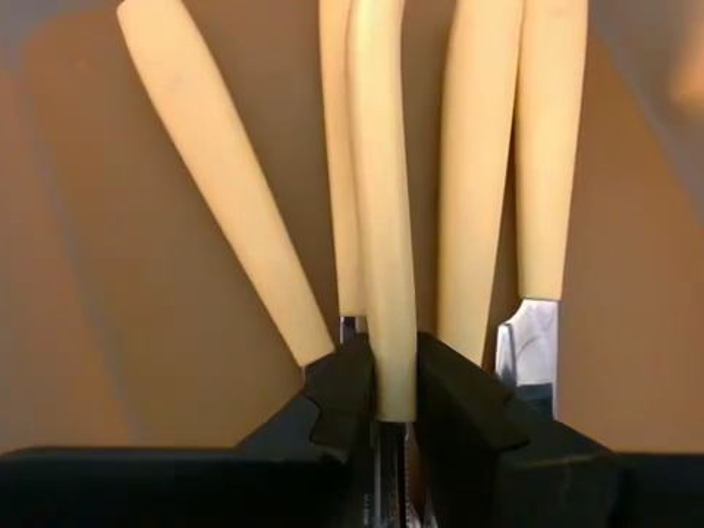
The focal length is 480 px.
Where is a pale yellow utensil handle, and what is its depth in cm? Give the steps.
Pixel: (170, 53)
Edge pixels: (200, 190), (257, 162)
Size in the image = √((257 - 200)² + (190 - 162)²) = 64 px
Actual size ≈ 1.5 cm
Distance = focal length × actual size / size in the image = 480 × 1.5 / 64 = 11.2 cm
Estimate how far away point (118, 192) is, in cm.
12.3
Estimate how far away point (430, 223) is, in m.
0.124
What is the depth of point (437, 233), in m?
0.120
